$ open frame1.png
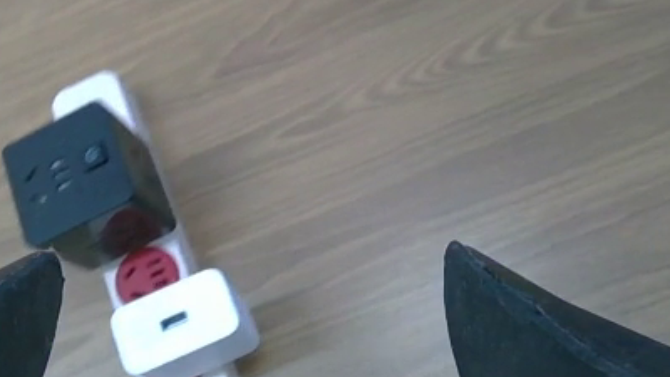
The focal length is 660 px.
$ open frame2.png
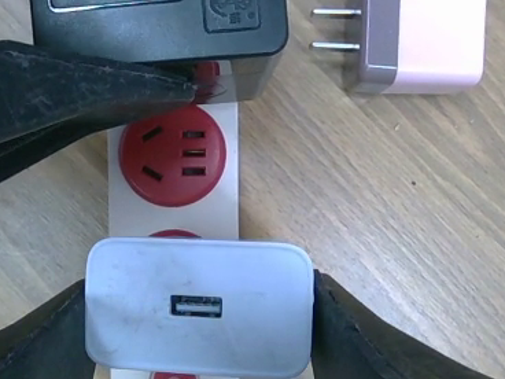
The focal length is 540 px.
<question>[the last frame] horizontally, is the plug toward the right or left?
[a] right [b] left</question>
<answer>[a]</answer>
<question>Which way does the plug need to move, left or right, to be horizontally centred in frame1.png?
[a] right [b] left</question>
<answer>[a]</answer>
